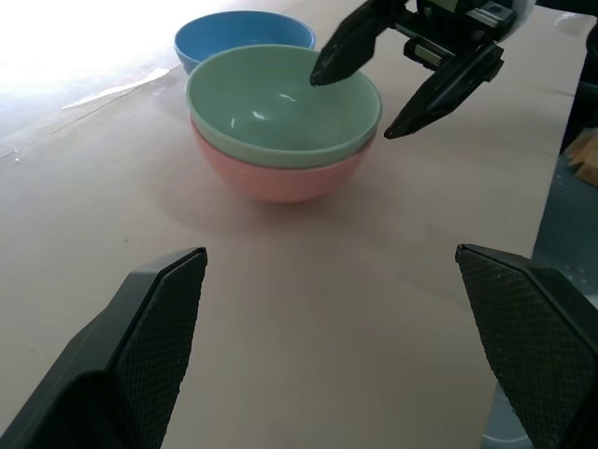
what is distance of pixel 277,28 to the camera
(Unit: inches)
14.6 inches.

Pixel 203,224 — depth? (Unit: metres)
0.261 metres.

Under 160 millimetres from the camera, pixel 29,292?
No.

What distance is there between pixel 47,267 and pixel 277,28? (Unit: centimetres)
29.9 centimetres.

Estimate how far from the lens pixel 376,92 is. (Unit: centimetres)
23.8 centimetres.

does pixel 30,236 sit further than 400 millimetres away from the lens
No.

